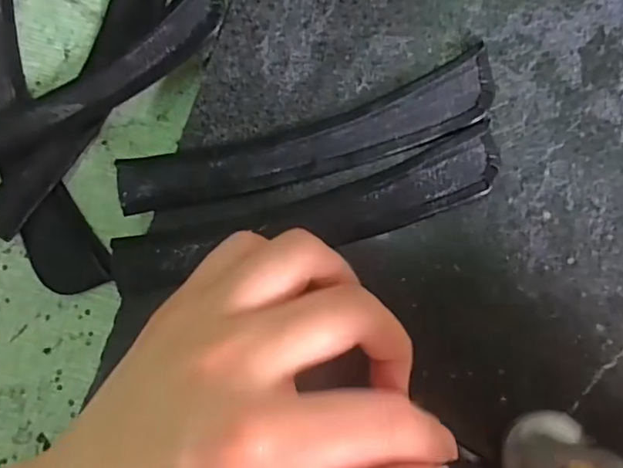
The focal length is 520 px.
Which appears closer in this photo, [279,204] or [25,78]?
[279,204]

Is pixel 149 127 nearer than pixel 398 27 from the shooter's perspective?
No

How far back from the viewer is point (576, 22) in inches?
8.11

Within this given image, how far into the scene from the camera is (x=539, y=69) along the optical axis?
206 millimetres

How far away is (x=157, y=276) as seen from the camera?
0.211 m

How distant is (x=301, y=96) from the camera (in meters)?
0.216

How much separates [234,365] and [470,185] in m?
0.114

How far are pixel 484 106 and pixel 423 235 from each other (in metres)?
0.056

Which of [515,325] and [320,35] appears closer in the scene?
[515,325]

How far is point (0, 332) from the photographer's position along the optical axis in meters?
0.243

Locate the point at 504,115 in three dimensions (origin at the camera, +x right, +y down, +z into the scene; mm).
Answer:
(77, -47, 206)

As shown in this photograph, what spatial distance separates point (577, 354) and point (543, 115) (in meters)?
0.093

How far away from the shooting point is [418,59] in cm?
21.2

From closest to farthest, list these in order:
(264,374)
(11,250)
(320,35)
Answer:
(264,374)
(320,35)
(11,250)

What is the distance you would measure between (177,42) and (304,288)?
0.126 m

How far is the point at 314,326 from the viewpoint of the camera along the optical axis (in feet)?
0.525

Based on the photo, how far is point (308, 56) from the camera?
0.217 m

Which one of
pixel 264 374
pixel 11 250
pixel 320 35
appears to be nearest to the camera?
pixel 264 374

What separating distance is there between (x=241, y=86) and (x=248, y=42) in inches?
0.75

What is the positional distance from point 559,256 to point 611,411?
0.059 metres

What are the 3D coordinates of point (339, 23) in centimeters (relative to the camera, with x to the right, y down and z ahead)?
(1.2, -8.7, 21.8)

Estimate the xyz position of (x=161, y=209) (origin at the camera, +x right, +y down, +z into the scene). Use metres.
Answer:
(-0.061, -0.010, 0.217)

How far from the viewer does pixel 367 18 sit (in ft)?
0.708
